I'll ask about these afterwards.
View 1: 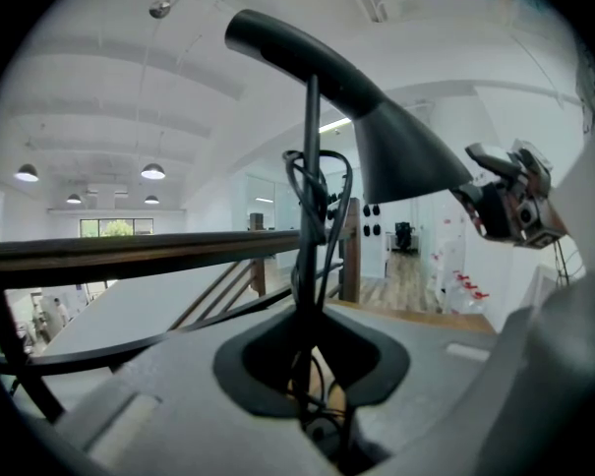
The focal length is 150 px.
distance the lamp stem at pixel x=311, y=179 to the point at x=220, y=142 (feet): 12.0
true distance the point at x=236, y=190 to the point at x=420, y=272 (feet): 14.9
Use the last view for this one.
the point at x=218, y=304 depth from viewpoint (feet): 5.4
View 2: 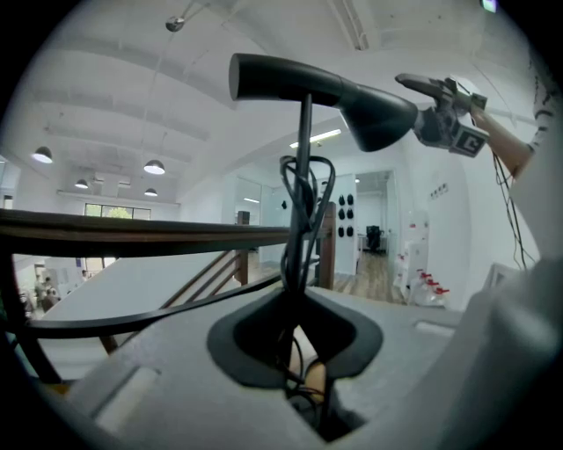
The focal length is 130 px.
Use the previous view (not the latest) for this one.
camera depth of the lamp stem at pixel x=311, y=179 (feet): 0.3
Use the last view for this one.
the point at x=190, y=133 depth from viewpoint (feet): 9.0
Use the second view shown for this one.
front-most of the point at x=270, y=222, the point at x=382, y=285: point at x=382, y=285
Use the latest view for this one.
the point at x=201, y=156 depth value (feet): 10.9
